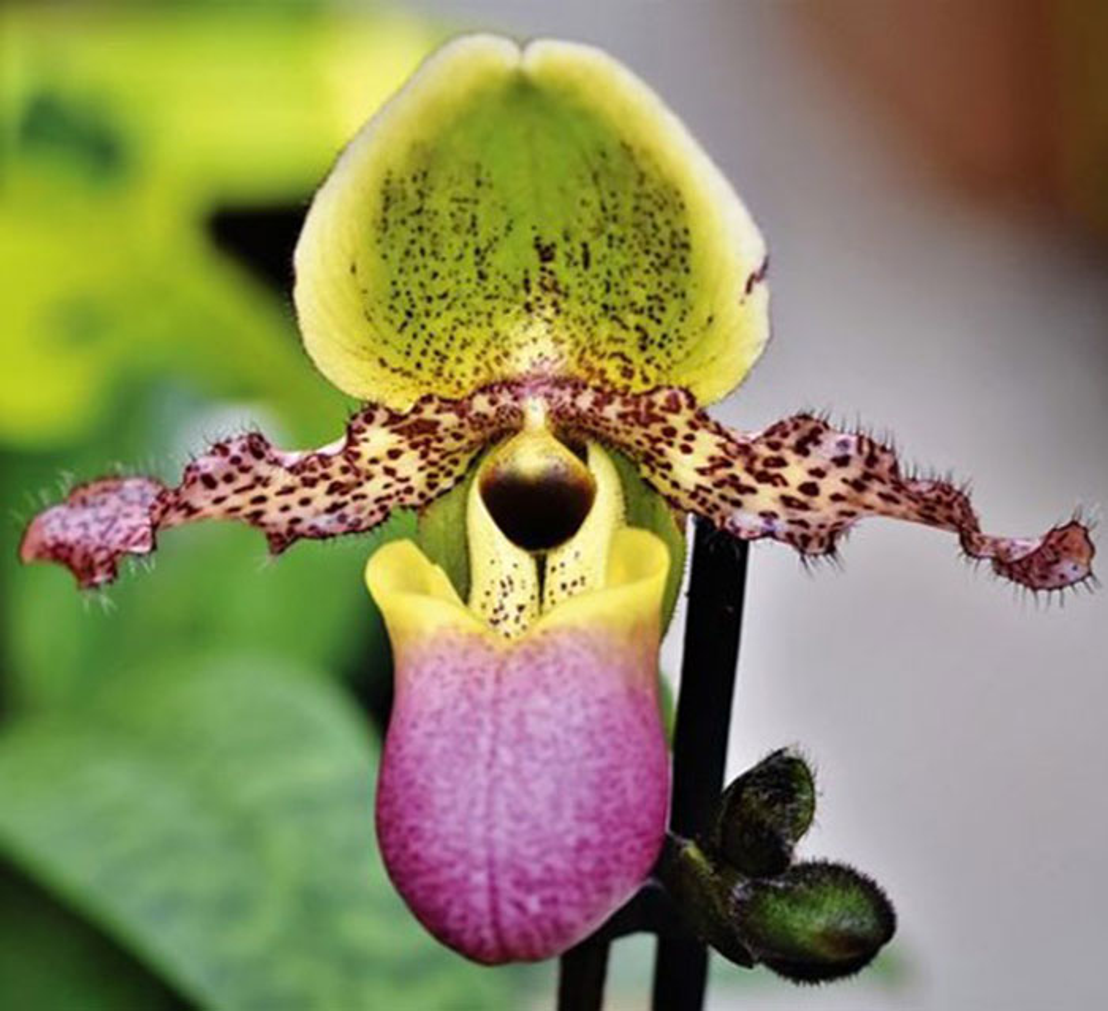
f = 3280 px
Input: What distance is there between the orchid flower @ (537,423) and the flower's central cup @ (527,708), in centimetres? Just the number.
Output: 2.5
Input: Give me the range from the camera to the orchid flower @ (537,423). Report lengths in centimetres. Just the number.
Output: 25.4
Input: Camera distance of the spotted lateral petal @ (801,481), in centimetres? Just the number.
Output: 25.2
